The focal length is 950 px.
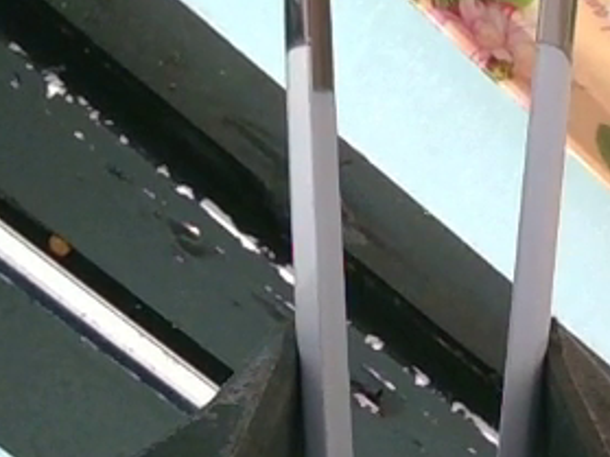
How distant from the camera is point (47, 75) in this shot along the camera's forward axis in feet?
0.866

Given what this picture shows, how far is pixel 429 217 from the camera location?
0.860 ft

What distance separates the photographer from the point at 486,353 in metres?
0.277

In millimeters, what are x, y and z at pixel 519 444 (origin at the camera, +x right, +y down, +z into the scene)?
(31, 31, 131)

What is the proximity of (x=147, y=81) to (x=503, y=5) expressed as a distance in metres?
0.102

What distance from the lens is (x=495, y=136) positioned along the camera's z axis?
243 millimetres

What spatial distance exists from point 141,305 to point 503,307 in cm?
10.8

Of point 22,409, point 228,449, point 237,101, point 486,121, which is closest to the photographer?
point 228,449

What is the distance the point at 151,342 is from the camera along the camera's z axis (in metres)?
0.292

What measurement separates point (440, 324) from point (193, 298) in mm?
73

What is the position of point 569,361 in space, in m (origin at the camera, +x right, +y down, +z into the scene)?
(0.036, 0.018, 0.123)

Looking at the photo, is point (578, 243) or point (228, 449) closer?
point (228, 449)

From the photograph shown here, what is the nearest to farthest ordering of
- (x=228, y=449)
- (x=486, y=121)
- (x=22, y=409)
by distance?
(x=228, y=449), (x=486, y=121), (x=22, y=409)

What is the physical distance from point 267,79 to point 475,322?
9.1 cm

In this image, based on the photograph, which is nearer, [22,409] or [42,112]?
[42,112]

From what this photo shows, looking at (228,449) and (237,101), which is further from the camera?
(237,101)

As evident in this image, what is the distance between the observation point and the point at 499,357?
0.908ft

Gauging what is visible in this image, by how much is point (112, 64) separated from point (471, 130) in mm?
101

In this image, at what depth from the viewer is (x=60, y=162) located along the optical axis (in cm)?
27.4

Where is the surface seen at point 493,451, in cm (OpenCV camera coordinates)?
(5.7, 6.8, 28.0)

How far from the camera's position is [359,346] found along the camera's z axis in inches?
10.91

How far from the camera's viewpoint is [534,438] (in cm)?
13.0

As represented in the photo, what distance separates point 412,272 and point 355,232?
2.0 cm
